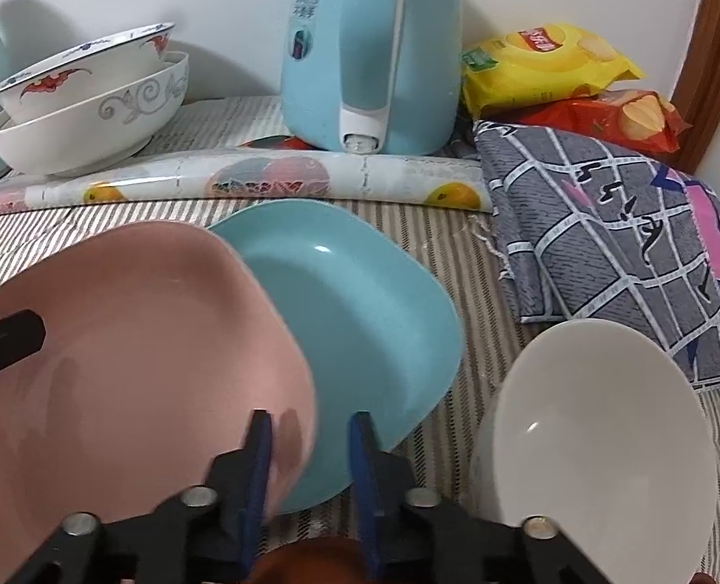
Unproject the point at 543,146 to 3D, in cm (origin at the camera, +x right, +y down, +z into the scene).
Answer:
(12.1, -9.6, 22.4)

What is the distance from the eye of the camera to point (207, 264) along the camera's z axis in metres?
0.150

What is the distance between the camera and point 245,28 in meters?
0.326

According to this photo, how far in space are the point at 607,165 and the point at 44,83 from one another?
393 mm

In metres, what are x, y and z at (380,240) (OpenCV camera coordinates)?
(0.011, -0.027, 0.201)

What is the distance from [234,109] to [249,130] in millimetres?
55

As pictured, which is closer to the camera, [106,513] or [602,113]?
[106,513]

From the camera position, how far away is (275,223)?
0.699 ft

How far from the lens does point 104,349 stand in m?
0.149

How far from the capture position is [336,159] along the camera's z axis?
24.4 cm

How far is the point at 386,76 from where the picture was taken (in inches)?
7.91

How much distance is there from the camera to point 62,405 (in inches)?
5.24

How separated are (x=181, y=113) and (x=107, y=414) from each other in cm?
32.6

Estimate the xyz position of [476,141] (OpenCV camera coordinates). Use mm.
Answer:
(81, -102, 246)

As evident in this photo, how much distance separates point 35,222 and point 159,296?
19.6 cm

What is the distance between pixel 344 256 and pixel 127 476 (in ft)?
0.502

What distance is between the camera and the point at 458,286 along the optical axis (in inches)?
8.92

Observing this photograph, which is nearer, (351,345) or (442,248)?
(351,345)

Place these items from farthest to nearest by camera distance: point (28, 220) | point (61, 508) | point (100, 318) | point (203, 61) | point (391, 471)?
1. point (203, 61)
2. point (28, 220)
3. point (100, 318)
4. point (61, 508)
5. point (391, 471)

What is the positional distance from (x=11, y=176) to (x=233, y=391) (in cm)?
36.0

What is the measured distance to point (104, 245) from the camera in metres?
0.143

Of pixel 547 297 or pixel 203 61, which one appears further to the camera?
pixel 203 61

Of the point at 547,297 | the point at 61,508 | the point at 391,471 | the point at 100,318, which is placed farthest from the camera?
the point at 547,297
